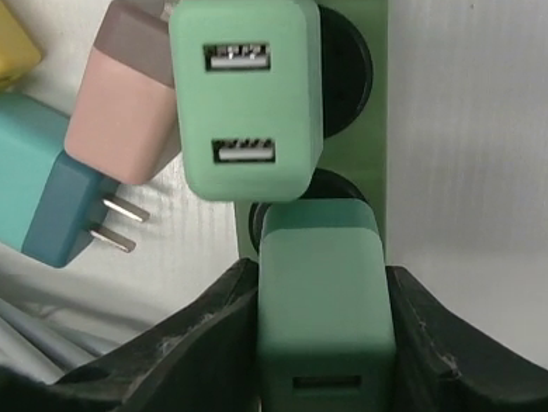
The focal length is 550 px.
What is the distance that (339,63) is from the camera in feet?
0.477

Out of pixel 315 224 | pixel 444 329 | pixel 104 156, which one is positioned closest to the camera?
pixel 444 329

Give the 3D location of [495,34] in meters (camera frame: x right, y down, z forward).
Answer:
(0.069, -0.053, 0.164)

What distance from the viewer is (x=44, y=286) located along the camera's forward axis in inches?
8.62

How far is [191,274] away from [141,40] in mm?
96

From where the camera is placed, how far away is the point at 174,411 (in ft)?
0.209

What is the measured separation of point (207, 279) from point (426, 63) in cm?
10.9

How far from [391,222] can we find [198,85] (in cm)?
10.4

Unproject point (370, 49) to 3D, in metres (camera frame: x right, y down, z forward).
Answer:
(0.026, -0.042, 0.146)

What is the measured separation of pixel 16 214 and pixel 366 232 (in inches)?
4.59

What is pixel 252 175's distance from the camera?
11.2 cm

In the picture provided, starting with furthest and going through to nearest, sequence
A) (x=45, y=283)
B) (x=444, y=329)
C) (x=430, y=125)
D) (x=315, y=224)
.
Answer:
(x=45, y=283) > (x=430, y=125) > (x=315, y=224) > (x=444, y=329)

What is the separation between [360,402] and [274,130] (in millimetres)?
55

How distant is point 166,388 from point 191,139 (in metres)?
0.059

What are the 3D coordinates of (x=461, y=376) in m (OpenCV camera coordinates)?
(0.024, 0.022, 0.070)

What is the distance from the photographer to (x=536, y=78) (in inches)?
6.57

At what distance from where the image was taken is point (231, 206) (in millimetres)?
197

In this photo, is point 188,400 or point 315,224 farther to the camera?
point 315,224

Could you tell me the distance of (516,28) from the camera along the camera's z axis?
163 mm

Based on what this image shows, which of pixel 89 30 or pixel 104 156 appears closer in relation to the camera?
pixel 104 156

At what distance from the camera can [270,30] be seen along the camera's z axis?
0.332 feet

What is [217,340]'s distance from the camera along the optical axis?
0.090 meters

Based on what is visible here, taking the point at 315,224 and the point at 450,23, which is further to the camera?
the point at 450,23
